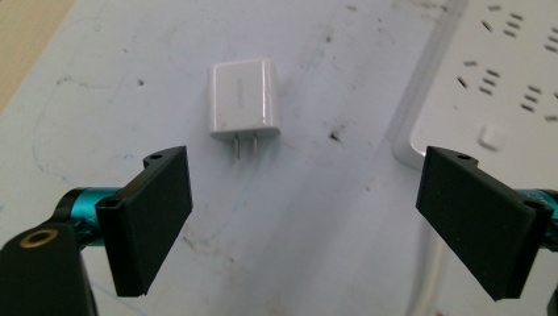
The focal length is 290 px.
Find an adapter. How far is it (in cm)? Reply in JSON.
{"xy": [242, 96], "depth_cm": 18.6}
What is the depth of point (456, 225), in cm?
8.8
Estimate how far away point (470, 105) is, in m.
0.17
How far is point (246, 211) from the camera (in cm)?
19.8
